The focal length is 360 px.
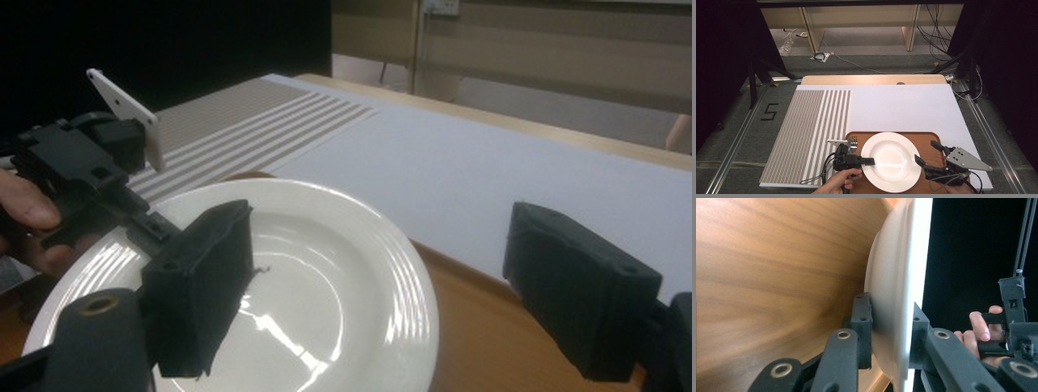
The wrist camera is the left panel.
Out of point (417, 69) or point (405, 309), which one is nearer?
point (405, 309)

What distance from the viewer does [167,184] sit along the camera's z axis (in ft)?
1.30

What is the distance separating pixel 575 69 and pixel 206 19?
1.27 m

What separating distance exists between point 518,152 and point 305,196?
0.958 feet

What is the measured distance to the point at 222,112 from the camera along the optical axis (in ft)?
1.86

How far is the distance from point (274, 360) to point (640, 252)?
30.1cm

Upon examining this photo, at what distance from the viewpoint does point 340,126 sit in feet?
1.68

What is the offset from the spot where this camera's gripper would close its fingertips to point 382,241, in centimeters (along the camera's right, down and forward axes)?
(1.8, 2.6, 14.0)

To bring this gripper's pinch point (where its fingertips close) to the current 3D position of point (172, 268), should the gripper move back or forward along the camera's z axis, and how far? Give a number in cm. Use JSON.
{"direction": "back", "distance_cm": 4.8}

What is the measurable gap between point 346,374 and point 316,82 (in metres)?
0.59

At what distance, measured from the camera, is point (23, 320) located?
9.87 inches

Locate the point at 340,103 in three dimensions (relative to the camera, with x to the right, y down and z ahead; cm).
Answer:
(-0.8, -15.0, 58.0)

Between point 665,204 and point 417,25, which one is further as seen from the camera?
point 417,25

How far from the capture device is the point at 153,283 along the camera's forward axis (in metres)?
0.06

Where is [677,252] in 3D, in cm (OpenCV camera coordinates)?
(27.4, 4.7, 29.0)

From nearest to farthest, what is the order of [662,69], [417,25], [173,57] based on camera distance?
1. [173,57]
2. [662,69]
3. [417,25]

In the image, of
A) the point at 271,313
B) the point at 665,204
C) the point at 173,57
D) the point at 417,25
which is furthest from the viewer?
the point at 417,25

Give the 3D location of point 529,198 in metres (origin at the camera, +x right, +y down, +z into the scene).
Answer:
(0.186, 0.003, 0.356)

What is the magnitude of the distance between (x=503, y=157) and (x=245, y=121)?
0.36 meters

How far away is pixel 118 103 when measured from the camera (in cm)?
28.4

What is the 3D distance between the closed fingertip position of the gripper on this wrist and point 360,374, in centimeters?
12.3

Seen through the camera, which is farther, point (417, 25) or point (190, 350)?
point (417, 25)

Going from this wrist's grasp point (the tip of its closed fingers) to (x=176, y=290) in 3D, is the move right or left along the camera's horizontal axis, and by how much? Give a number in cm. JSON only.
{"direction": "left", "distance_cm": 3.9}

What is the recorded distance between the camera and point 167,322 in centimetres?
6.6

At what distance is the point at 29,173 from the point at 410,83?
5.214 feet

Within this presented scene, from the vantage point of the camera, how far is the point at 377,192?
1.227 ft

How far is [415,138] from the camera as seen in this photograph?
0.47 meters
